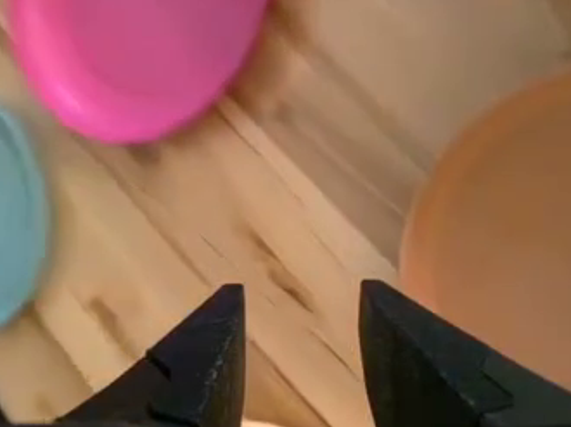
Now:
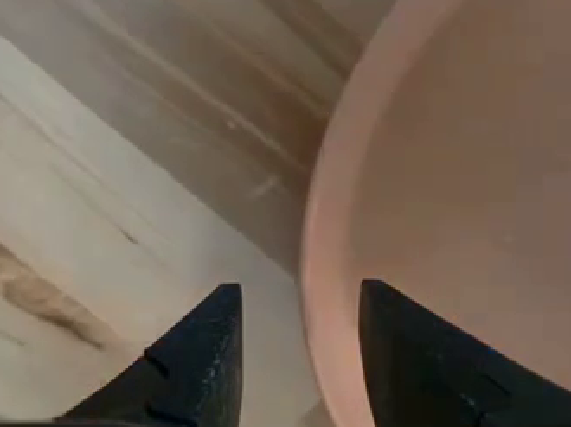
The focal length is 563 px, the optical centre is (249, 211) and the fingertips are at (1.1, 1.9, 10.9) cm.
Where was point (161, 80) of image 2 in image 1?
[347, 176]
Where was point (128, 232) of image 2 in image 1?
[327, 247]
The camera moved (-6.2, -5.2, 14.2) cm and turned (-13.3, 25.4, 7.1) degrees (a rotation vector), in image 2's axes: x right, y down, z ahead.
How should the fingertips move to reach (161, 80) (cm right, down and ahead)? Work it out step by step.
Same point in image 1: (347, 176)
Lens distortion: small
Without the rotation = (347, 176) rotated by (13.3, -25.4, -7.1) degrees = (76, 39)
Shift in x = 76 - 161 = -85 px
Pixels from centre = 76 - 249 = -173 px
Depth = (focal length · move right - pixels from centre · move ahead) / shift = (563 · (-6.2) - (-173) · 14.2) / (-85) = (-3490.6 - (-2456.6)) / (-85) = -1034 / (-85) = 12.2 cm
Right of the camera = (x - centre x) · depth / focal length = (161 - 249) · 12.2 / 563 = -1.9 cm
Down from the camera = (y - centre y) · depth / focal length = (80 - 211) · 12.2 / 563 = -2.8 cm
Offset = (right, down, depth) - fingertips = (-1.9, -2.8, 12.2) - (1.1, 1.9, 10.9) = (-3.0, -4.7, 1.3) cm
Between the fingers? no
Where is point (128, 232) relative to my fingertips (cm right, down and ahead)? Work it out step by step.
Same point in image 1: (327, 247)
Lens distortion: small
Without the rotation = (327, 247) rotated by (13.3, -25.4, -7.1) degrees = (66, 118)
Shift in y = 118 - 232 = -114 px
Pixels from centre = 118 - 211 = -93 px
Depth = (focal length · move down - pixels from centre · move ahead) / shift = (563 · (-5.2) - (-93) · 14.2) / (-114) = (-2927.6 - (-1320.6)) / (-114) = -1607 / (-114) = 14.1 cm
Right of the camera = (x - centre x) · depth / focal length = (128 - 249) · 14.1 / 563 = -3.0 cm
Down from the camera = (y - centre y) · depth / focal length = (232 - 211) · 14.1 / 563 = 0.5 cm
Offset = (right, down, depth) - fingertips = (-3.0, 0.5, 14.1) - (1.1, 1.9, 10.9) = (-4.1, -1.4, 3.2) cm
Between the fingers? no
